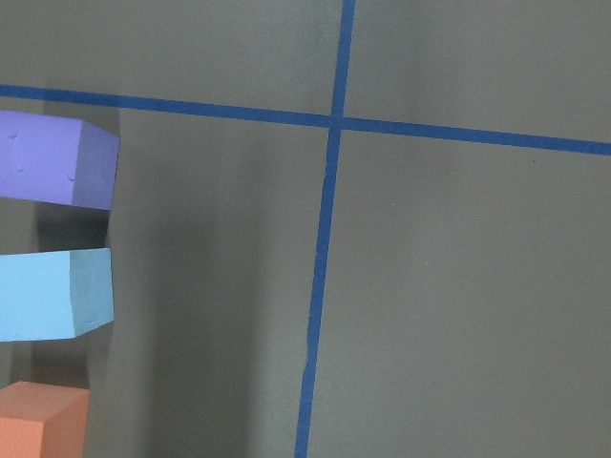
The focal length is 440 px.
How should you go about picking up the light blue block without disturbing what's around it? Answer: Grip it squarely on two opposite faces and lift it straight up, keeping clear of the neighbouring blocks.
Give the depth of the blue block at (52,295) relative to the camera. (Unit: cm) A rough figure will do. Answer: 30 cm
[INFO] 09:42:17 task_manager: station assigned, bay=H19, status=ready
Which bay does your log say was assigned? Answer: Bay H19
How far does point (84,309) lie from the point of view of this shot? (Unit: cm) A rough figure will do. Answer: 32 cm
Where along the depth axis is point (186,206), counting from the camera? (Unit: cm) A rough figure will do. Answer: 36 cm
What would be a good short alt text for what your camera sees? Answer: Coloured blocks beside crossing blue lines on grey
If I'm looking through this camera, how far away is point (295,17)? (Unit: cm) A rough figure will do. Answer: 37 cm
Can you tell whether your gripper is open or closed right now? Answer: No, none of my gripper's fingers or jaws are visible in this view, so I can't tell.
